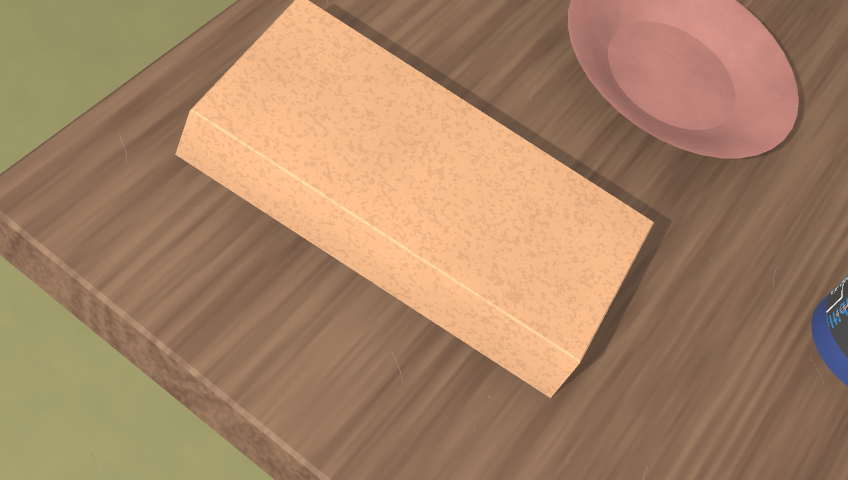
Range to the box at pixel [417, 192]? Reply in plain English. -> I'd estimate 69.0 cm.
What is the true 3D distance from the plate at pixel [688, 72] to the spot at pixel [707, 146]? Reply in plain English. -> I'd say 7.0 cm.
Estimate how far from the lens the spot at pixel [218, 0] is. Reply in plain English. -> Approximately 195.9 cm.
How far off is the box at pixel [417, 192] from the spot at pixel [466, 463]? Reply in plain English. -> About 13.2 cm, straight-line.
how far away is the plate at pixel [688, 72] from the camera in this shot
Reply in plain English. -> The plate at pixel [688, 72] sits about 86.2 cm away.
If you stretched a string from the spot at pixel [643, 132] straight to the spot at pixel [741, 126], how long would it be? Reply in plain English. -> Roughly 6.3 cm in a straight line.
